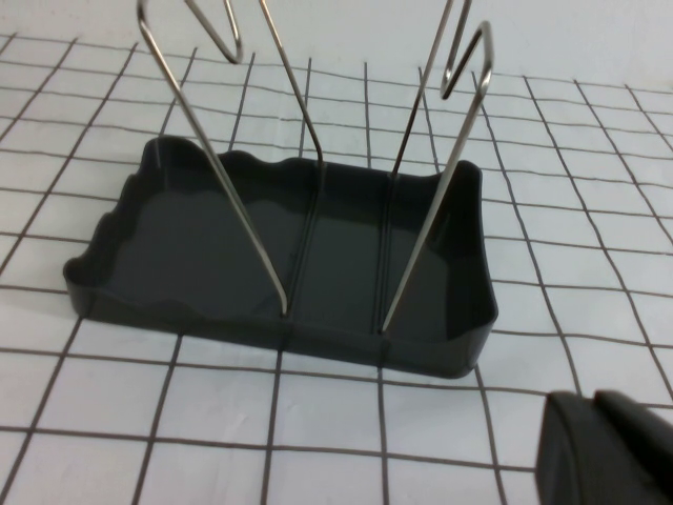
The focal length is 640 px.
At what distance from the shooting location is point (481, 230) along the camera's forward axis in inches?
15.31

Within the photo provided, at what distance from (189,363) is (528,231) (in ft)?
0.790

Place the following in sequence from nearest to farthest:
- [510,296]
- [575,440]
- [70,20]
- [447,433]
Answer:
1. [575,440]
2. [447,433]
3. [510,296]
4. [70,20]

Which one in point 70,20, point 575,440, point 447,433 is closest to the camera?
point 575,440

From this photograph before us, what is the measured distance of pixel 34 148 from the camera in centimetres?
41.9

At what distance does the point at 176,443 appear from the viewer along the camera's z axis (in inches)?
10.78

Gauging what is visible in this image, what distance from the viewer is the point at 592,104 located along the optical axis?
575 mm

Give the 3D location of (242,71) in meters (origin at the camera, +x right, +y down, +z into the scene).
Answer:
(-0.077, -0.163, 0.535)

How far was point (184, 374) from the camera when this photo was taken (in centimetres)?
30.1

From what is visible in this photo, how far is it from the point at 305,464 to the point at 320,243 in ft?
0.486

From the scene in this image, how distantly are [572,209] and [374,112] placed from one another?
6.75 inches

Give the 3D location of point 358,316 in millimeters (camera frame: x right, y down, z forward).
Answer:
(13, 27, 346)

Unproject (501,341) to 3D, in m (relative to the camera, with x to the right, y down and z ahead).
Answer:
(0.090, 0.041, 0.346)

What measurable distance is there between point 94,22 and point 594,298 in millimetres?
451

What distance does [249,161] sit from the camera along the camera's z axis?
407 millimetres

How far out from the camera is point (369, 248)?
0.388 metres

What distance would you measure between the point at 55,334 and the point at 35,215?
0.096 metres

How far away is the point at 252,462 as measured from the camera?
0.893 feet

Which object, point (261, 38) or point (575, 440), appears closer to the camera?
point (575, 440)

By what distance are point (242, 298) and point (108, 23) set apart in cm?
32.8

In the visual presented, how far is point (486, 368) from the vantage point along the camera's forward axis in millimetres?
330

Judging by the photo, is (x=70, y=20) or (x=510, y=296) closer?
(x=510, y=296)

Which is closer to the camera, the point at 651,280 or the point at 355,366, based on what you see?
the point at 355,366
